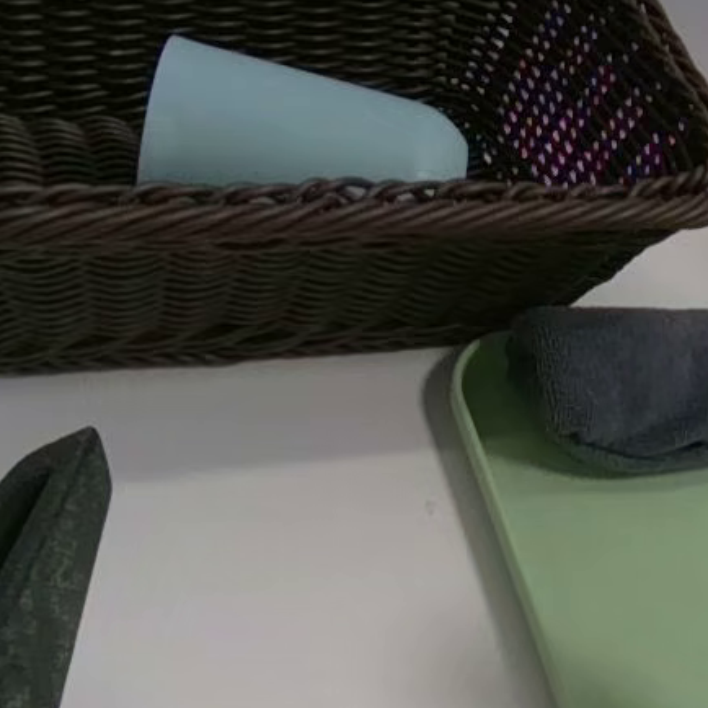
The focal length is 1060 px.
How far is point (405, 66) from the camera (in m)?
0.467
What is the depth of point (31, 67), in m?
0.418
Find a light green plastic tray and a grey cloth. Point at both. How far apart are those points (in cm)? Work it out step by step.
Light green plastic tray: pixel (700, 579), depth ≈ 36.6 cm
Grey cloth: pixel (671, 392), depth ≈ 36.1 cm
Gap across the image ≈ 6.6 cm
Depth gap = 36.6 - 36.1 = 0.5 cm
Total distance = √(gap across the image² + depth gap²) = √(6.6² + 0.5²) = 6.6 cm
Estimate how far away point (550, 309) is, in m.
0.375
